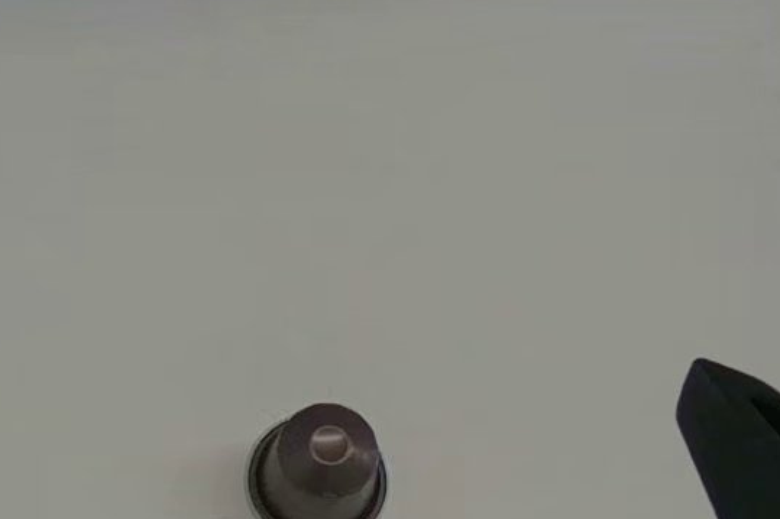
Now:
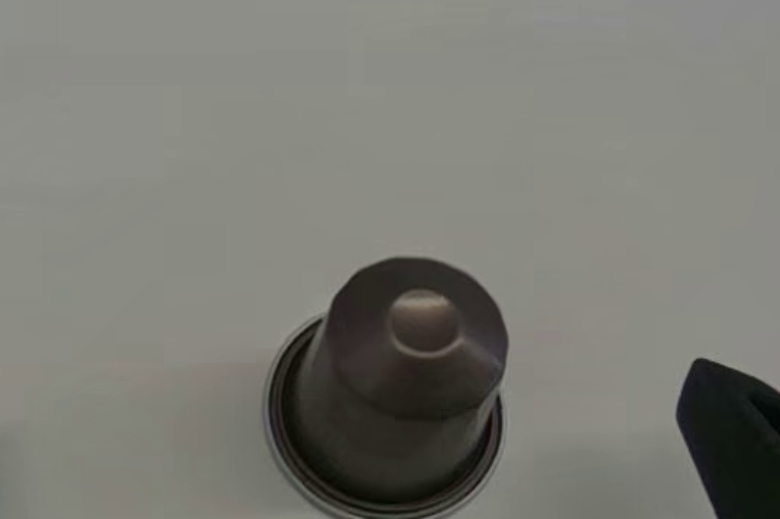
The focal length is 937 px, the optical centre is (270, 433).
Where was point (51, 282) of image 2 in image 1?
[116, 398]
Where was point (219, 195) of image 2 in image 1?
[218, 339]
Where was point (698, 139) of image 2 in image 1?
[525, 295]
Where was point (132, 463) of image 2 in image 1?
[168, 511]
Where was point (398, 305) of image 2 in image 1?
[317, 432]
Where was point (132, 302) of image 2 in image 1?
[166, 411]
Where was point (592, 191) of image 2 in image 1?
[454, 332]
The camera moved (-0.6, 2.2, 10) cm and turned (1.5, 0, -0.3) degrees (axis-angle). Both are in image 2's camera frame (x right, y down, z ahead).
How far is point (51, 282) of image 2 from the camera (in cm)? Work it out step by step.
Same point in image 1: (116, 398)
Lens distortion: small
Without the rotation = (116, 398) rotated by (-1.5, 0, 0.3) degrees = (116, 422)
Shift in y = 422 − 282 = 140 px
Pixels from centre = 422 − 433 = -11 px
Depth = (focal length × move down − pixels from centre × move ahead) / shift = (937 × 2.2 − (-11) × 10) / 140 = (2061.4 − (-110)) / 140 = 2171.4 / 140 = 15.5 cm
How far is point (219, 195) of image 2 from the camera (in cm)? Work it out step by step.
Same point in image 1: (218, 339)
Lens distortion: small
Without the rotation = (218, 339) rotated by (-1.5, 0, 0.3) degrees = (219, 363)
Shift in y = 363 − 195 = 168 px
Pixels from centre = 363 − 433 = -70 px
Depth = (focal length × move down − pixels from centre × move ahead) / shift = (937 × 2.2 − (-70) × 10) / 168 = (2061.4 − (-700)) / 168 = 2761.4 / 168 = 16.4 cm
